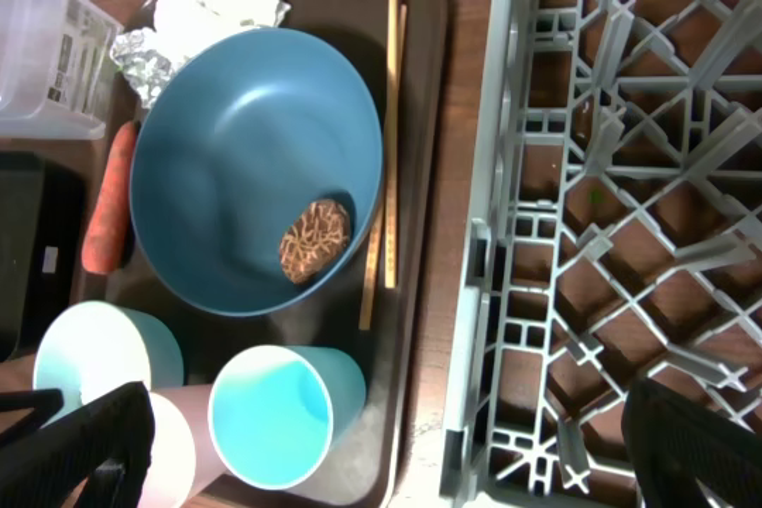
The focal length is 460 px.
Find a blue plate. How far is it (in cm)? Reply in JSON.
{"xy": [261, 140], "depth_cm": 36.4}
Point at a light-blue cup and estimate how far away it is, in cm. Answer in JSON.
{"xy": [289, 390], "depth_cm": 31.8}
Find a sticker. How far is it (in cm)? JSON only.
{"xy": [51, 251], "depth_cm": 39.9}
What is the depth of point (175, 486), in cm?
26.4
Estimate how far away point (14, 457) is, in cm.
6.3
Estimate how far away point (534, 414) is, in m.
0.283
